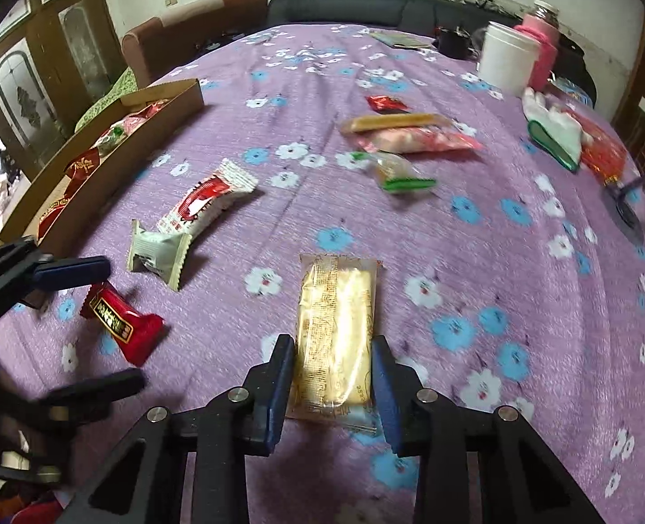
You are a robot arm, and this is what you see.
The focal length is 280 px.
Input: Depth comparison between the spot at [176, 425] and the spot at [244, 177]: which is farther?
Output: spot at [244, 177]
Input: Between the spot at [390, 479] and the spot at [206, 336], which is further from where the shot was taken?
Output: spot at [206, 336]
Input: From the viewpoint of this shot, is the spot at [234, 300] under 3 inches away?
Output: no
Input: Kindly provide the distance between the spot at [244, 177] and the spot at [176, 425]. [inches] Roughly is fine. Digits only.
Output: 6
